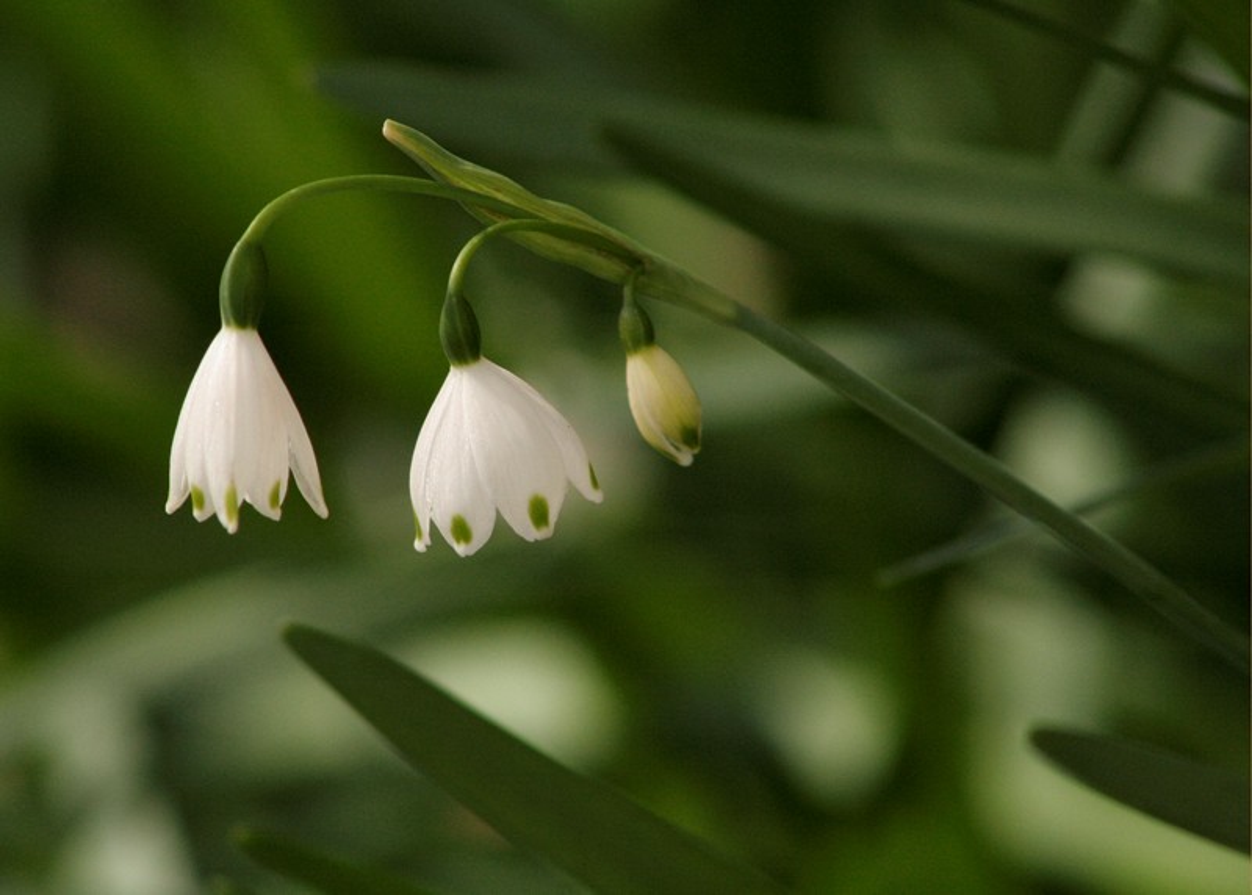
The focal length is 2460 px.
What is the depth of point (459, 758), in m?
0.247
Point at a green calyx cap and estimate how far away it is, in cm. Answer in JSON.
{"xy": [243, 285], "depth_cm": 22.2}
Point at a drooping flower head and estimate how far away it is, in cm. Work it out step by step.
Position in the image: (238, 418)
Edge pixels: (232, 531), (241, 243)
Span in pixels = sqrt((241 - 232)**2 + (531 - 243)**2) = 288 px
Physical span ~ 2.6 cm
Distance from the camera = focal length * physical span / span in pixels = 2460 * 2.6 / 288 = 22.2 cm
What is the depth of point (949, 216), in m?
0.301
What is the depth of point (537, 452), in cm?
22.5
